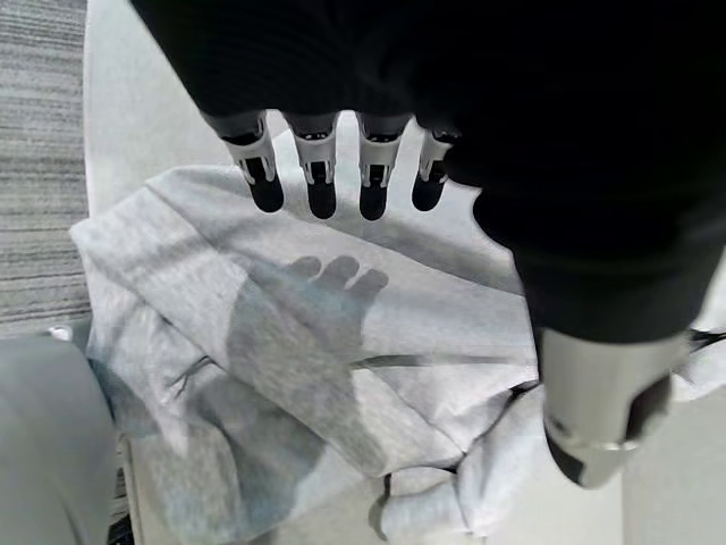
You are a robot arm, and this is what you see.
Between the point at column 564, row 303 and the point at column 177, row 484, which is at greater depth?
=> point at column 177, row 484
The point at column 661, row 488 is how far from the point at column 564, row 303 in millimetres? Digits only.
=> 500
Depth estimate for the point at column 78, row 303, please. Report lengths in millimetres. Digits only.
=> 517
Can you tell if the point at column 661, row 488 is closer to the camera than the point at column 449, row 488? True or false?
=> False.
